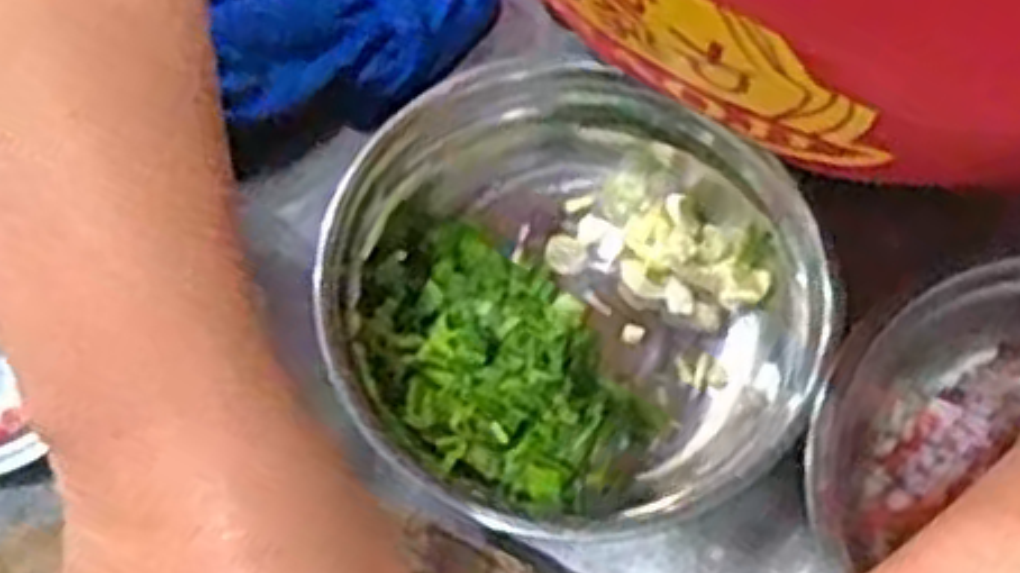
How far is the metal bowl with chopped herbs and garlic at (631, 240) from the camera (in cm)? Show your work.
Endpoints: (311, 299), (840, 299)
Real size ≈ 19.5 cm
Size in the image = 840 - 311 = 529 px
Focal length ≈ 1400 px
Depth = focal length · real size / size in the image = 1400 · 19.5 / 529 = 51.6 cm
